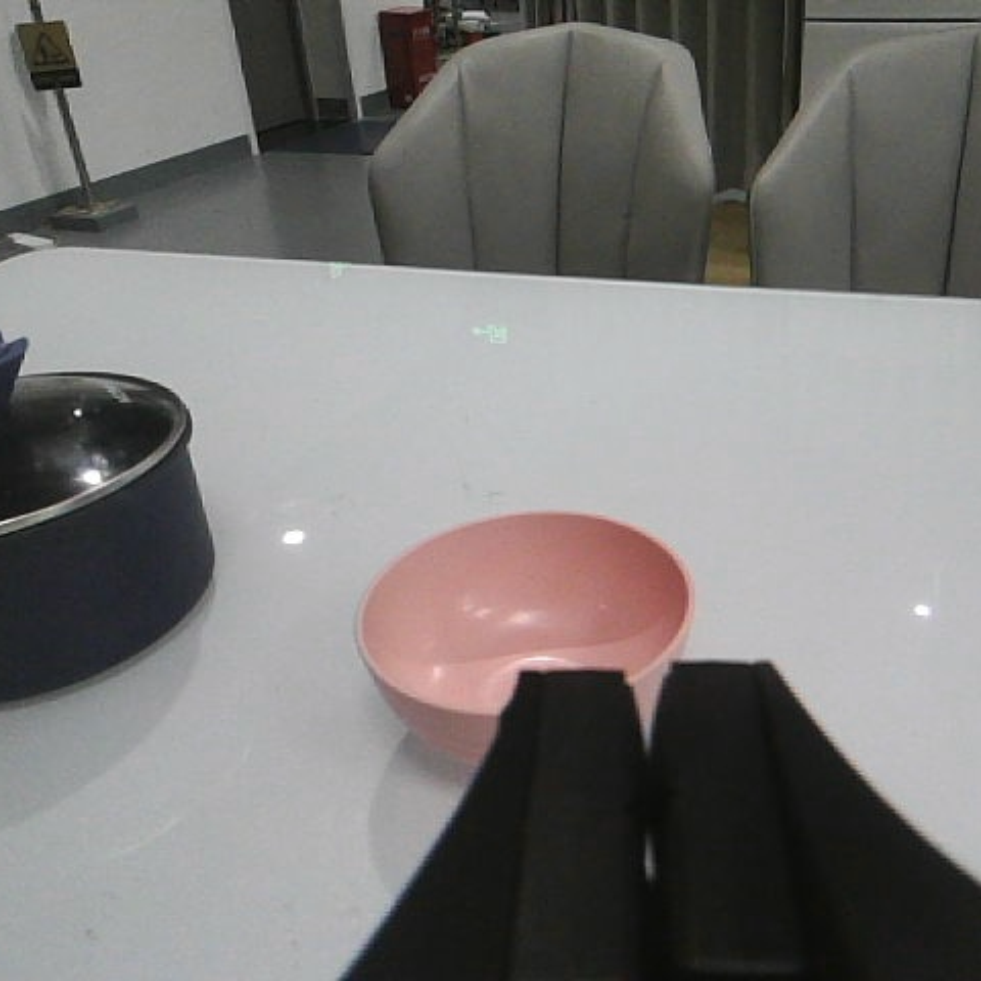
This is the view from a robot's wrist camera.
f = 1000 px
Does reaching the pink bowl @ (499, 597) mean moving the hand left or right? -> left
What distance along the pointing axis separates the jaws from the pot @ (90, 522) in cm? -> 29.6 cm
Determine if the pot @ (90, 522) is positioned left of the end effector. Yes or no? -> yes
Determine the axial distance between the fingertips and the pink bowl @ (499, 597). (Unit: cm) -> 30.6 cm
